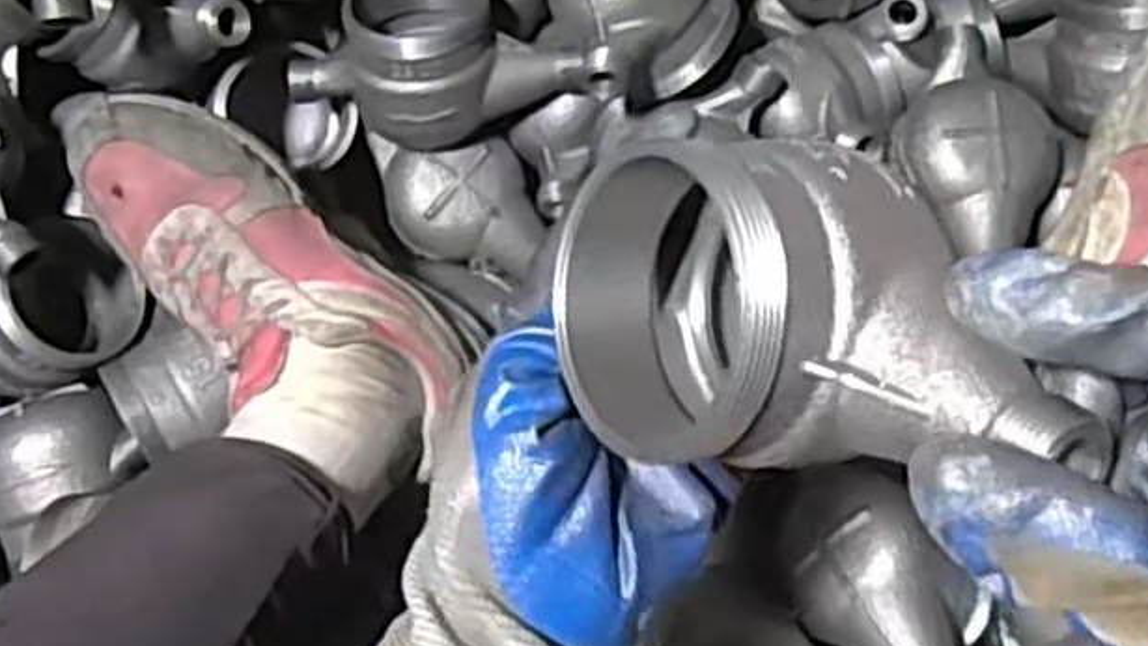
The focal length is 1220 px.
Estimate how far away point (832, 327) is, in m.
0.262
